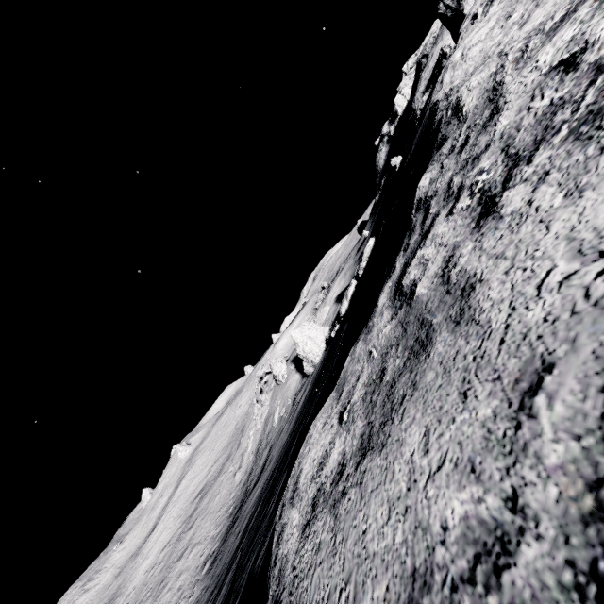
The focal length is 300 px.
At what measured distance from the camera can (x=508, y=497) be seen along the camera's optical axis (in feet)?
3.77

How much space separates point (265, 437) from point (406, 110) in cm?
3520

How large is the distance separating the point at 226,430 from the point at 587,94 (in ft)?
176

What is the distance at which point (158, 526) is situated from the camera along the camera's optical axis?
44344mm

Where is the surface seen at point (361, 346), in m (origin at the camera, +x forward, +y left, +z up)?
(3.53, -0.70, -0.52)

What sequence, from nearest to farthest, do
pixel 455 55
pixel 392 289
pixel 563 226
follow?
pixel 563 226, pixel 392 289, pixel 455 55

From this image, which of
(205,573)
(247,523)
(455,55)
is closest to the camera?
(455,55)

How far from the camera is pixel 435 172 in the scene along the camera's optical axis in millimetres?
3668

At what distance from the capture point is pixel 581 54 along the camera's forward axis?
6.73ft

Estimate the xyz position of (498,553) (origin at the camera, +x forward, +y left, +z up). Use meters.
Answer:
(1.07, -0.69, -0.89)

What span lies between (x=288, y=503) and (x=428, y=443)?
2.45 meters

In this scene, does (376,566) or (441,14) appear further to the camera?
(441,14)

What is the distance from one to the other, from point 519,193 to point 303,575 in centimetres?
312

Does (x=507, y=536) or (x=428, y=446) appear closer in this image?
(x=507, y=536)

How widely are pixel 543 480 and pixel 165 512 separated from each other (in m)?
58.3

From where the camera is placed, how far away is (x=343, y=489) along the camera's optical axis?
2.32 meters

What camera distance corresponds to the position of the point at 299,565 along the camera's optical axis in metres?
2.41

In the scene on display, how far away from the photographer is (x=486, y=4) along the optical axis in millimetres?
4387

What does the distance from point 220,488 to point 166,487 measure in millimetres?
37224

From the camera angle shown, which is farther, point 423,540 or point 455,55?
point 455,55

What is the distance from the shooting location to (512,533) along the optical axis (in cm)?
107

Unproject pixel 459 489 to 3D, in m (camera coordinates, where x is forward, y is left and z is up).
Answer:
(1.35, -0.70, -0.84)

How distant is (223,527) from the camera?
2425 cm
